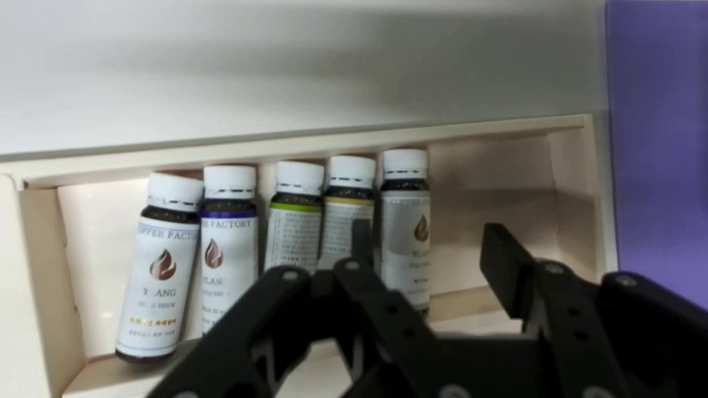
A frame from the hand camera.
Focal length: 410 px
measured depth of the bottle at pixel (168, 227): 17.6 centimetres
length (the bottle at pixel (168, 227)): 8.2 centimetres
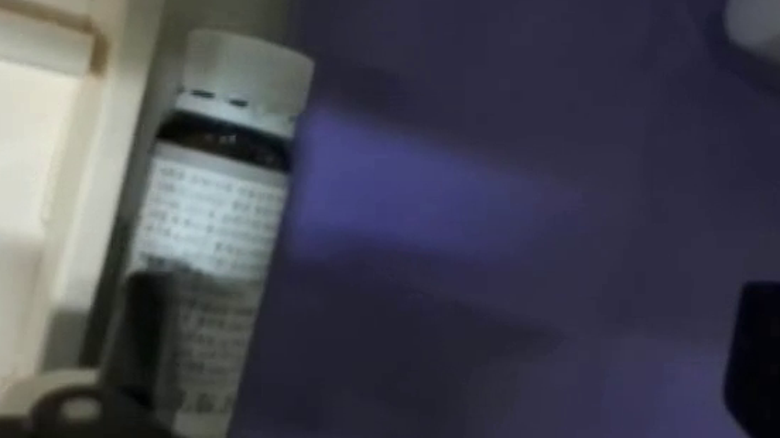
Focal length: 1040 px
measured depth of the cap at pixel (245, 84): 16.7 centimetres
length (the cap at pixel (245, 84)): 2.1 centimetres
